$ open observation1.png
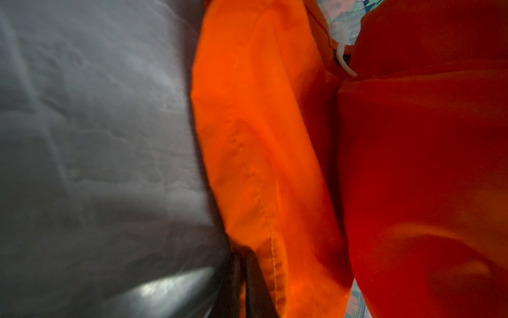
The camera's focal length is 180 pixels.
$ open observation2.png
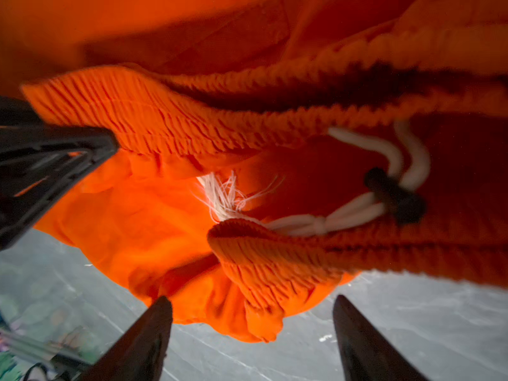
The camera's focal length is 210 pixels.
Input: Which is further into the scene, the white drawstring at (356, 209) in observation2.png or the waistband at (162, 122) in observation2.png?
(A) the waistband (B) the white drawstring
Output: A
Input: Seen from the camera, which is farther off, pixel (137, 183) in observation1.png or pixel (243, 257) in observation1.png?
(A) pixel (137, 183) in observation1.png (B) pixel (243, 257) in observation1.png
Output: B
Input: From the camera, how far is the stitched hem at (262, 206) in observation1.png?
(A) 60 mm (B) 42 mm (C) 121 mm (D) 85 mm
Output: D
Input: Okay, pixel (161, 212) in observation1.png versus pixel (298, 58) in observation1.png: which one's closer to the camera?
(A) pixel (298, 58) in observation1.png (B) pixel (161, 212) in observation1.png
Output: B
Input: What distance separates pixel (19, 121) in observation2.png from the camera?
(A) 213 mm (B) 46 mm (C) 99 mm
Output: C
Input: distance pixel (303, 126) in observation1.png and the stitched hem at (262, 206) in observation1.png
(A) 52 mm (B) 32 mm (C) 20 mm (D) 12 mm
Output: A
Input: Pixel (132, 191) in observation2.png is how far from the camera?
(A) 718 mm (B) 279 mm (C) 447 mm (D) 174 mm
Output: D
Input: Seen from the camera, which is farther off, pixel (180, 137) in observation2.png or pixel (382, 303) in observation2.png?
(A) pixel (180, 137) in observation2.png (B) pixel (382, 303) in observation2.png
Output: B
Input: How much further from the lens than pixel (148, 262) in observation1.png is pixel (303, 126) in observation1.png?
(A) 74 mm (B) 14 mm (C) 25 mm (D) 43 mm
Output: D
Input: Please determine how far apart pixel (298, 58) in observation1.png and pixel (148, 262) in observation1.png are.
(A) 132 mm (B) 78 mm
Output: A
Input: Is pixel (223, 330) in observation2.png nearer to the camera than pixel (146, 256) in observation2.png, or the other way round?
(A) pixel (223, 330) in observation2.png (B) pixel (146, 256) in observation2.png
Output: A
